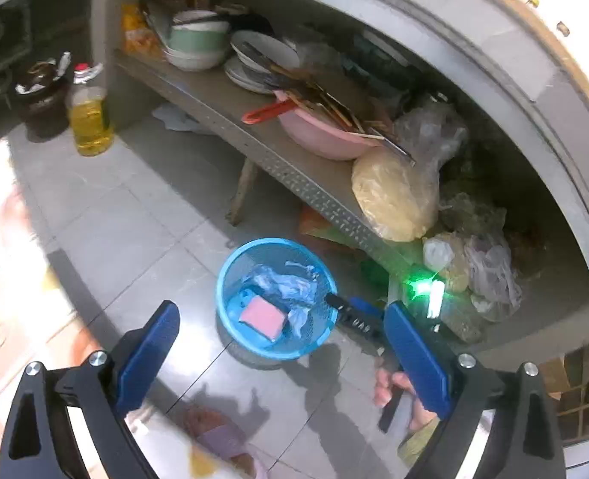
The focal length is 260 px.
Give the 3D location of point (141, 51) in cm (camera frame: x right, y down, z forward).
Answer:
(-43.4, -54.3, 52.2)

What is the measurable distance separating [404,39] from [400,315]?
10.98 inches

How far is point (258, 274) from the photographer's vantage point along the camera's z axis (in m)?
0.660

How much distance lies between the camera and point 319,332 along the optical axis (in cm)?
54.2

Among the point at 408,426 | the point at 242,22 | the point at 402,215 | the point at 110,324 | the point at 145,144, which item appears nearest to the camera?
the point at 408,426

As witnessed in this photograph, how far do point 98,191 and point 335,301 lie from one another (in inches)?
32.05

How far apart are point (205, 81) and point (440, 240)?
63.8 centimetres

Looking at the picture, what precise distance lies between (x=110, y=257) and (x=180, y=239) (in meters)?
0.225

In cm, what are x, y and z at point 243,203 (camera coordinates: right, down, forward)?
(-14.3, -10.2, 73.6)

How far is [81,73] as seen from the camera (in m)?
0.486

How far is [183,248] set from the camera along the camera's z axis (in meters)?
0.719

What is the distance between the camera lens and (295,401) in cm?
62.4

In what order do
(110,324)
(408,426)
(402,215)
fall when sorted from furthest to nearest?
(110,324), (402,215), (408,426)

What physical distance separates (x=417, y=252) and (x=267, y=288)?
0.377 metres

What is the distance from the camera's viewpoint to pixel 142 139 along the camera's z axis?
84.0 cm

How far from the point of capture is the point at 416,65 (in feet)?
1.707

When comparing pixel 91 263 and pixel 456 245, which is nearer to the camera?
pixel 456 245

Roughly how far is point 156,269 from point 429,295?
0.667 metres

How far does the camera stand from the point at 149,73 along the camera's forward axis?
0.527 meters

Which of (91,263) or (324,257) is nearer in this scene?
(91,263)

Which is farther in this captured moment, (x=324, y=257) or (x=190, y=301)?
(x=324, y=257)

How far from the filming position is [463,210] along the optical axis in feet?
1.630

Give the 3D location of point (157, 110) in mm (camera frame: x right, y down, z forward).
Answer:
(-561, -534, 890)
